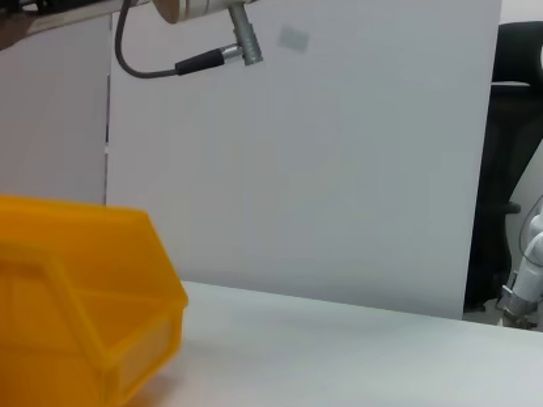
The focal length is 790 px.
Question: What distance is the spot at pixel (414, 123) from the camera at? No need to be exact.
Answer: Close to 0.81 m.

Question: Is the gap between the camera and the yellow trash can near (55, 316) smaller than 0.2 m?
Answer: no

